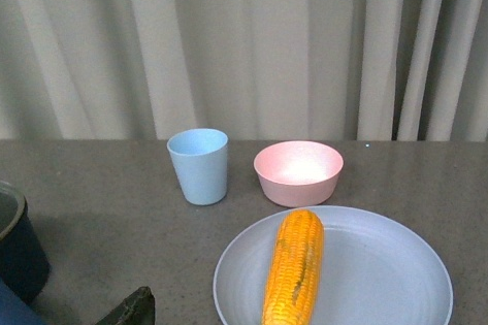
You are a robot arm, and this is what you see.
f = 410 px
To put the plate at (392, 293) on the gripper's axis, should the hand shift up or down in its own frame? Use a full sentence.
To aim directly at the plate at (392, 293), the end effector must shift, in its own frame, down.
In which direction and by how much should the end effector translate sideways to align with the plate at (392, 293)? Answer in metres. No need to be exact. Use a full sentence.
Compared with the fingertips, the plate sits off to the side by 0.09 metres right.
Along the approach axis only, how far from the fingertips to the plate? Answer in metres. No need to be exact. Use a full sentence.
For the fingertips to be even with the plate, the arm must advance 0.23 metres.
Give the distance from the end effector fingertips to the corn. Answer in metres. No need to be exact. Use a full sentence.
The separation between the fingertips and the corn measures 0.27 metres.
